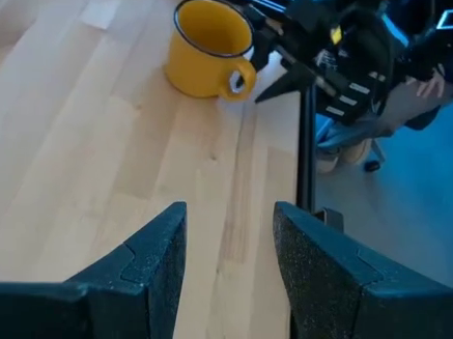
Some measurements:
Tell me the along-axis distance from the gripper's tips to the yellow mug. Give it in cm. Digits only.
43.2
Can you confirm the jaws are lined up with the yellow mug to within 3 cm? Answer yes or no.
No
